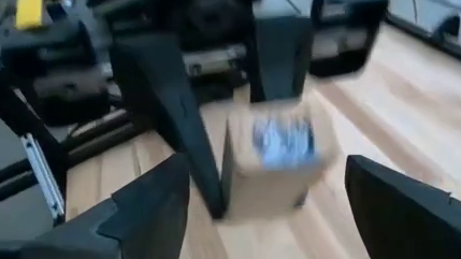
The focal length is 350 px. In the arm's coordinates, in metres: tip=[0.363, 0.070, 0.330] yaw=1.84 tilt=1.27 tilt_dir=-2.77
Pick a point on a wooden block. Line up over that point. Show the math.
Wooden block: pixel (279, 142)
Spot straight below the gripper: (274, 168)
Error right in the picture ≈ 0.005 m
Error up in the picture ≈ -0.007 m, after correcting for the viewing angle (in raw pixels, the point is above the landing spot)
Picture right, in the arm's axes = (cos(yaw), sin(yaw)) = (cos(1.84), sin(1.84)) = (-0.266, 0.964)
Picture up, in the arm's axes = (-sin(yaw), cos(yaw)) = (-0.964, -0.266)
Move = error right × picture right + error up × picture up = 0.005 × (-0.266, 0.964) + (-0.007) × (-0.964, -0.266) = (0.005, 0.007) m
Target = tip + move = (0.363, 0.070) + (0.005, 0.007) = (0.368, 0.077) m
Distance to move = √(0.005² + 0.007²) = 0.009 m
Lined up before the move (within 0.02 m)? 0.009 < 0.02, so yes
